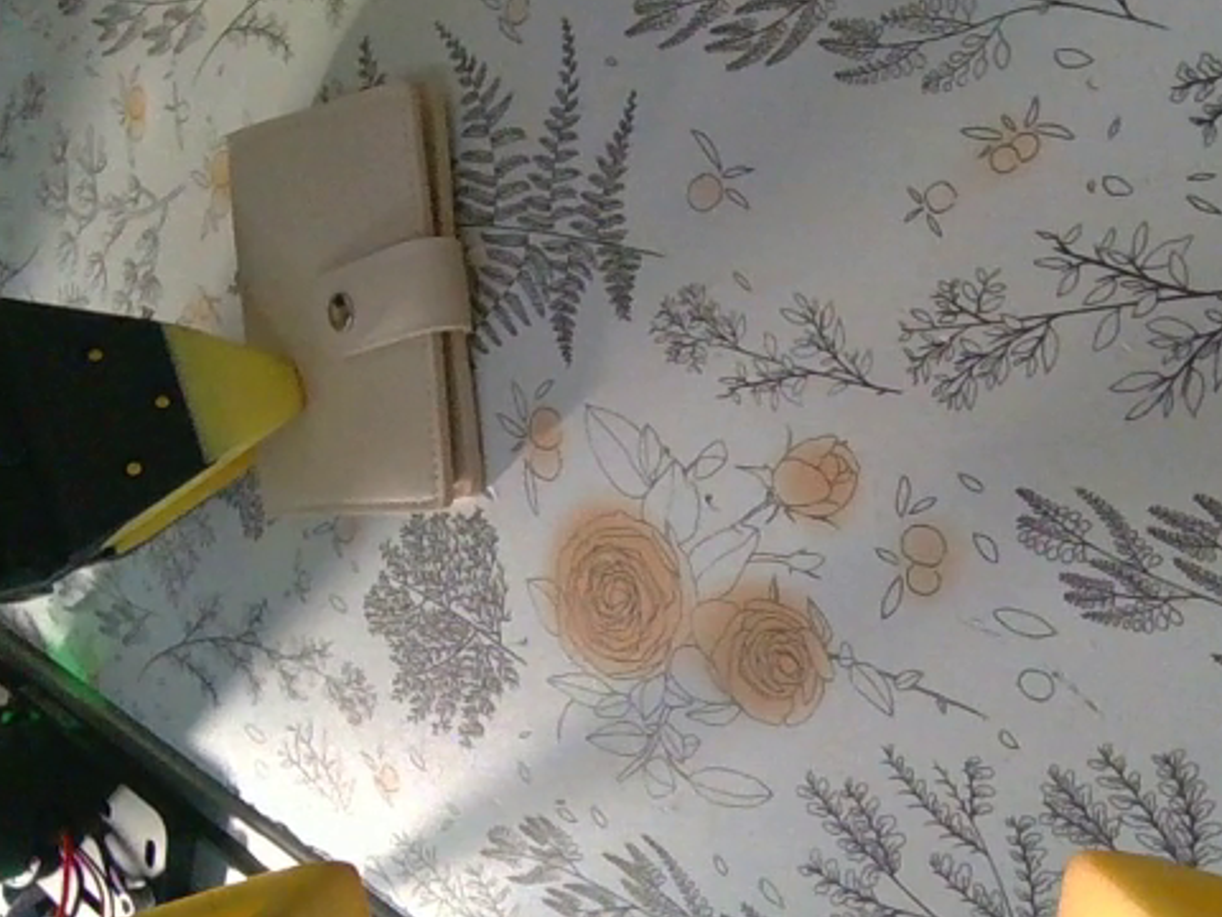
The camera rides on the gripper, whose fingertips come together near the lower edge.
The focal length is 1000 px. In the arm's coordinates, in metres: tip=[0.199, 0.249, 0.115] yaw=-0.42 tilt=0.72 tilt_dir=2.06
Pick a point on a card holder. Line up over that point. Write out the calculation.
Card holder: at (352, 301)
Where the gripper would land: (1036, 711)
Offset right in the picture ≈ -0.164 m
Offset up in the picture ≈ 0.092 m
Picture right, in the arm's axes = (cos(yaw), sin(yaw)) = (cos(-0.42), sin(-0.42)) = (0.913, -0.408)
Picture up, in the arm's axes = (-sin(yaw), cos(yaw)) = (0.408, 0.913)
Move = offset right × picture right + offset up × picture up = -0.164 × (0.913, -0.408) + 0.092 × (0.408, 0.913) = (-0.112, 0.151) m
Target = tip + move = (0.199, 0.249) + (-0.112, 0.151) = (0.087, 0.400) m
Distance to move = √((-0.112)² + 0.151²) = 0.188 m
Lined up before the move (within 0.02 m)? 0.188 ≥ 0.02, so no
